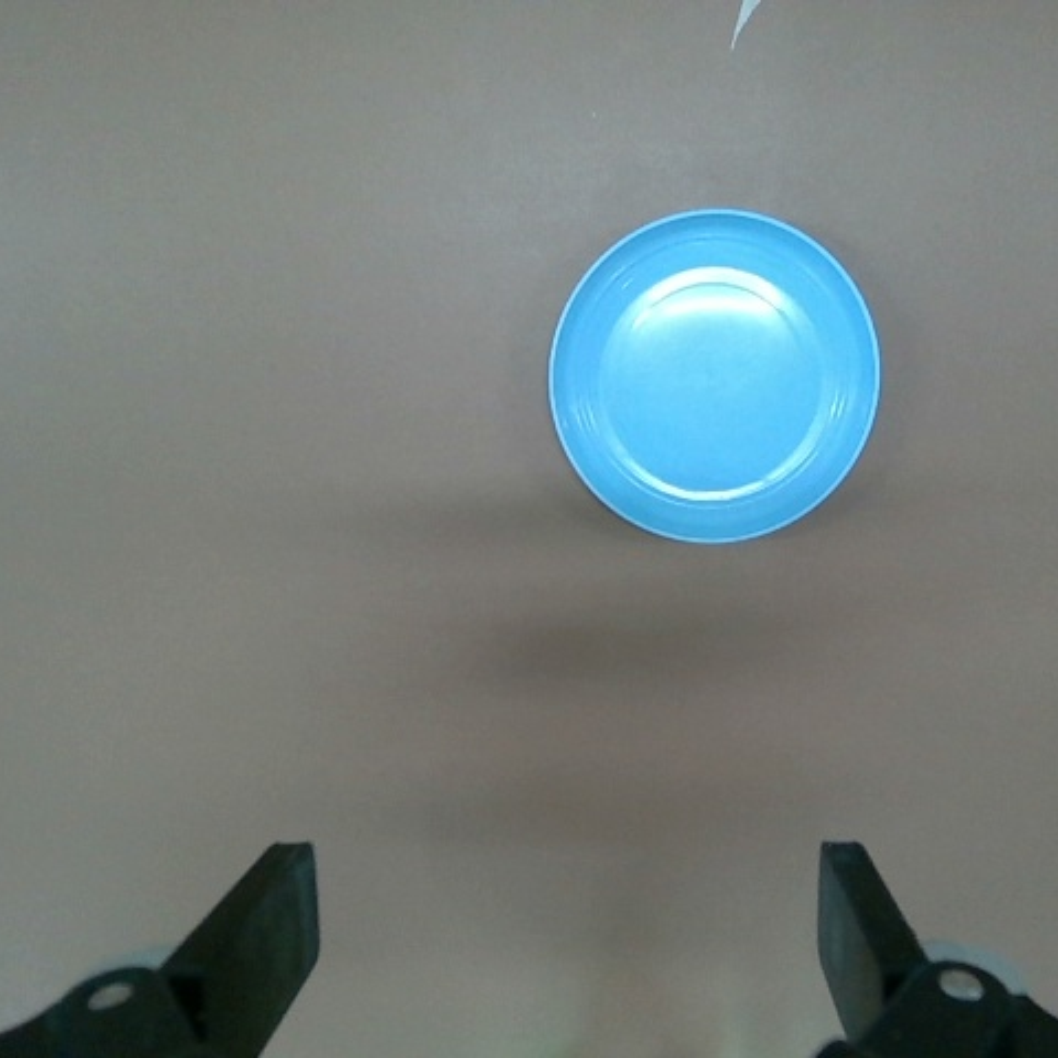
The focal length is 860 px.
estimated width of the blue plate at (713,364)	196 mm.
